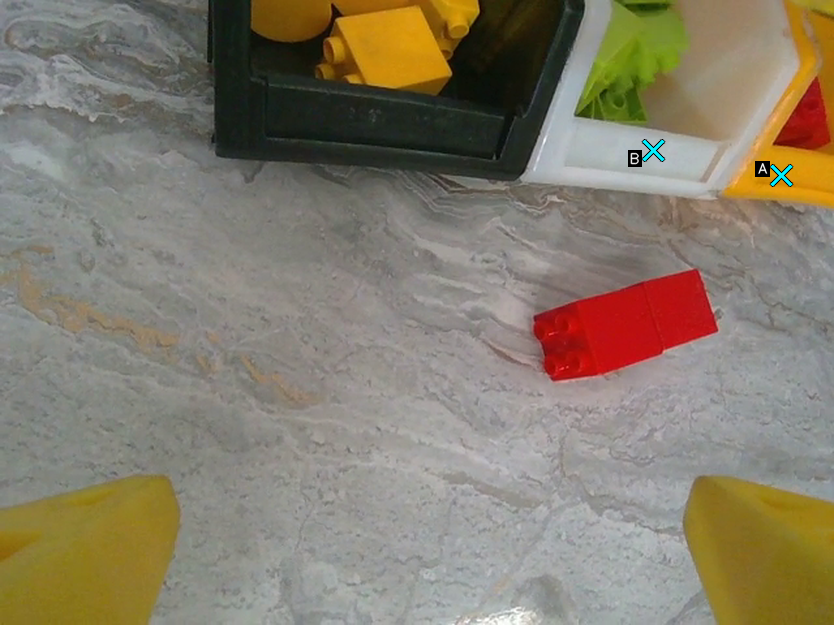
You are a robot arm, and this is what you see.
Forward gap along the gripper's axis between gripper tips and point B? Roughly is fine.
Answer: about 17 cm
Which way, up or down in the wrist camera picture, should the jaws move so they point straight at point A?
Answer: up
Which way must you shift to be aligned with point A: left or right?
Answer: right
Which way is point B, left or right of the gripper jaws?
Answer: right
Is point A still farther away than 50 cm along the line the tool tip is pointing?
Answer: no
